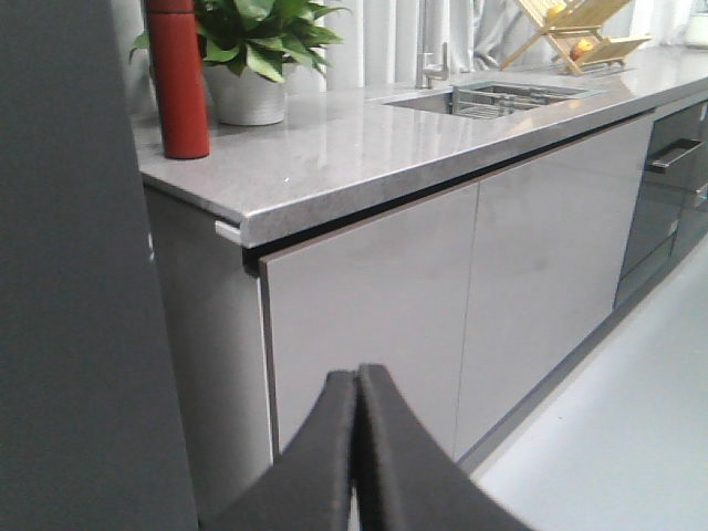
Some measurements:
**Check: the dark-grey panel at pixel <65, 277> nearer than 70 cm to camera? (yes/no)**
Yes

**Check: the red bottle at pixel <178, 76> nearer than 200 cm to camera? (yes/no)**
Yes

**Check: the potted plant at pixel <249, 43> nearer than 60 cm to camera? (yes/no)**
No

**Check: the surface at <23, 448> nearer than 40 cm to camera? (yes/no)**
No

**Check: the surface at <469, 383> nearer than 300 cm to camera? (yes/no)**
Yes

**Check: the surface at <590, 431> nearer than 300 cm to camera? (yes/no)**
Yes

